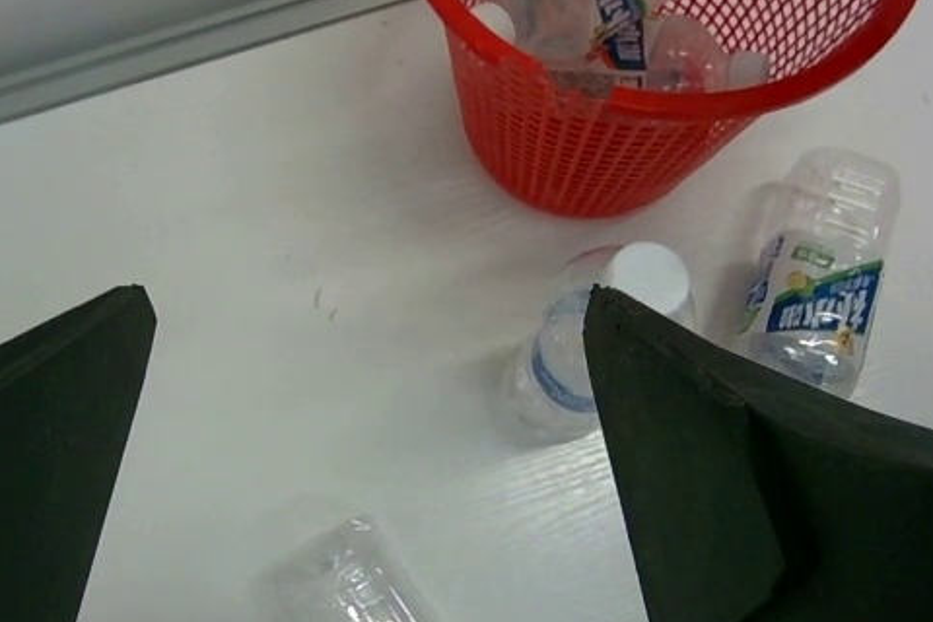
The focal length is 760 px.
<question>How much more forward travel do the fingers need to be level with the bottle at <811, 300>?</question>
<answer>Approximately 161 mm.</answer>
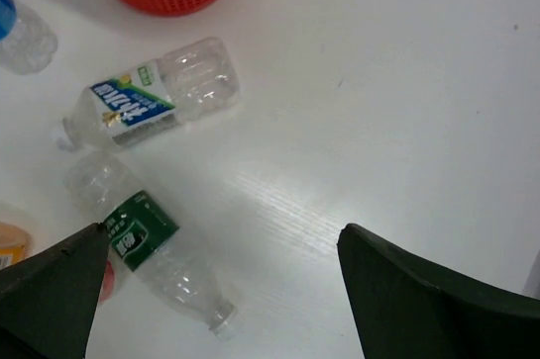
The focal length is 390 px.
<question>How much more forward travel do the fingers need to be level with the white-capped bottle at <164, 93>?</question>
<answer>Approximately 224 mm.</answer>
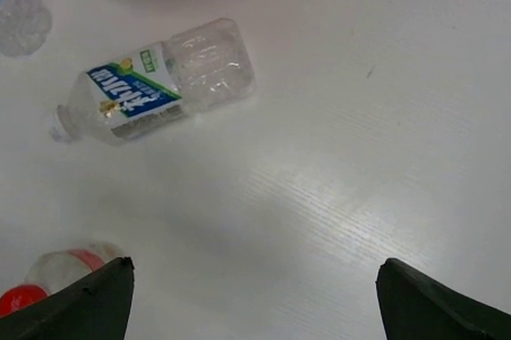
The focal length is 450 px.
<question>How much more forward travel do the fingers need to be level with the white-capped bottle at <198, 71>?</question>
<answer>Approximately 256 mm.</answer>
